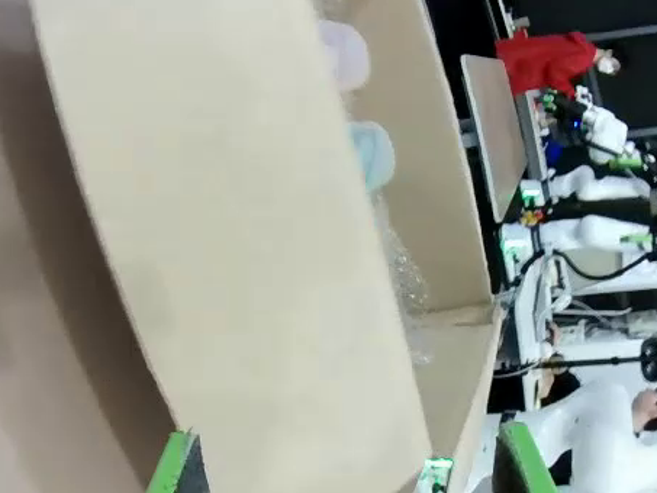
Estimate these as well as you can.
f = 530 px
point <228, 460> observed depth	8 in
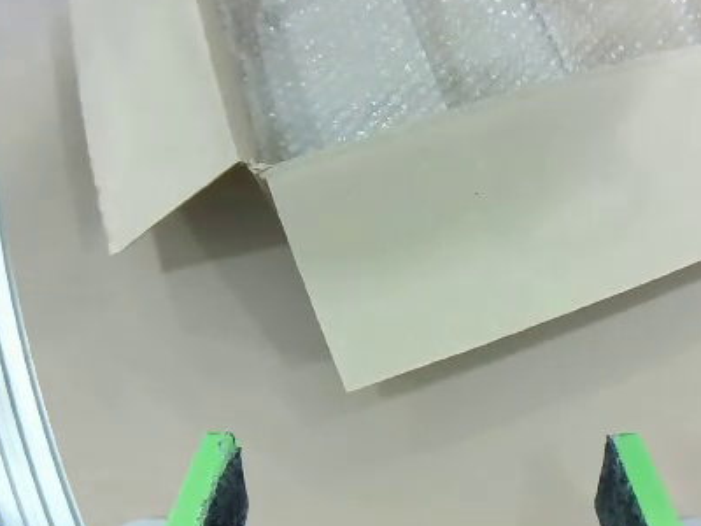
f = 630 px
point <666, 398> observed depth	15 in
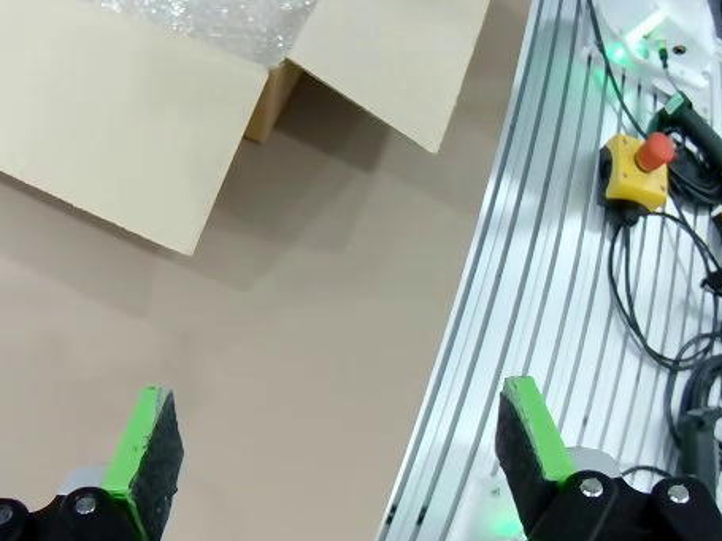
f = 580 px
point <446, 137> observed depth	19 in
